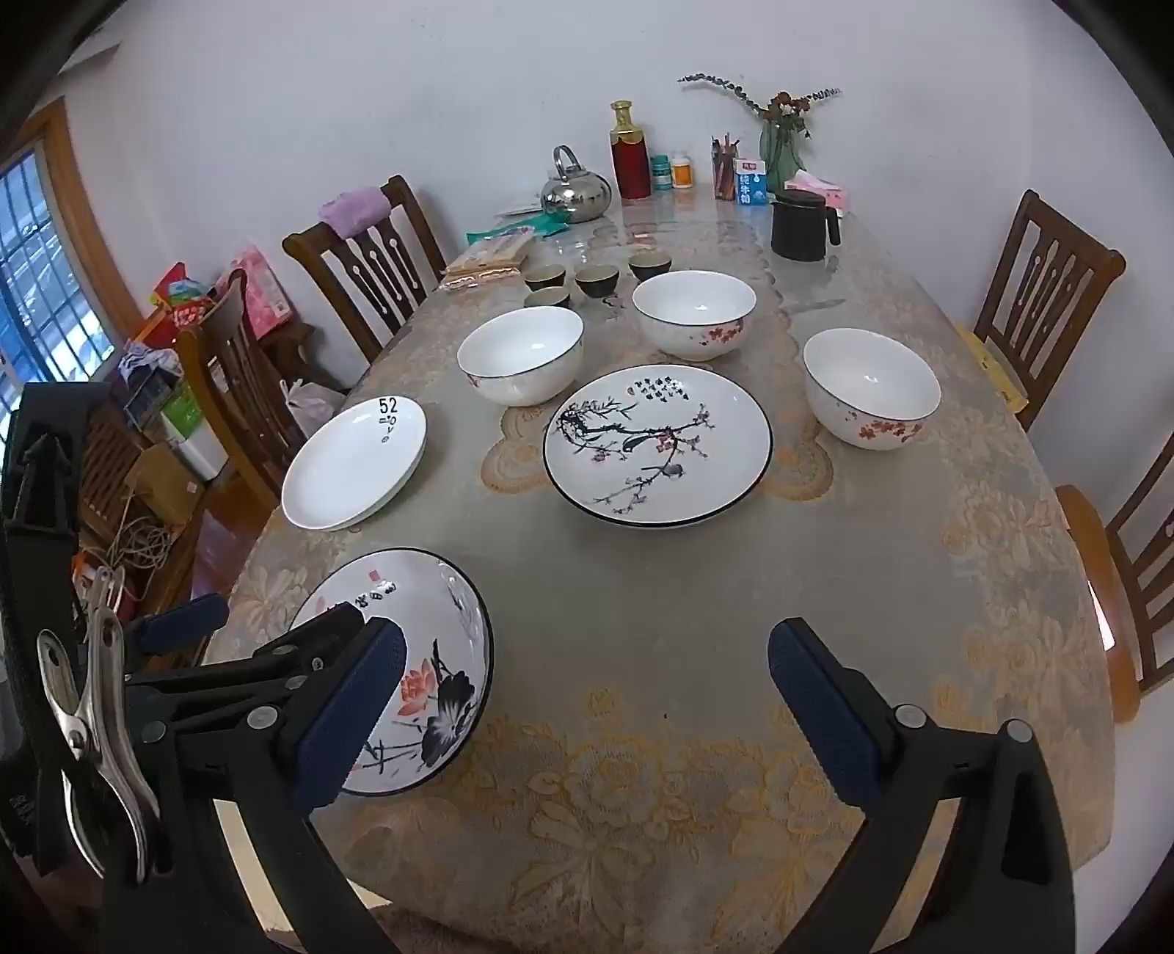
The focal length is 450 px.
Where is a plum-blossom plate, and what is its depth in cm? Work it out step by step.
Position in the image: (654, 445)
Opposite edges: (544, 445), (772, 445)
Apparent size = 772 − 544 = 228 px
Actual size ≈ 17.8 cm
Distance from the camera = focal length × actual size / apparent size = 450 × 17.8 / 228 = 35.1 cm
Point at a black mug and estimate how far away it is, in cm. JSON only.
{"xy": [800, 230], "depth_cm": 54.6}
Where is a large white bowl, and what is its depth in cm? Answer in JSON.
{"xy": [874, 392], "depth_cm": 35.3}
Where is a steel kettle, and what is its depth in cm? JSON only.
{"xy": [577, 194], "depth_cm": 77.1}
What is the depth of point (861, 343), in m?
0.346
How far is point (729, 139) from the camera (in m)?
0.727
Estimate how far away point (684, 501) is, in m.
0.326
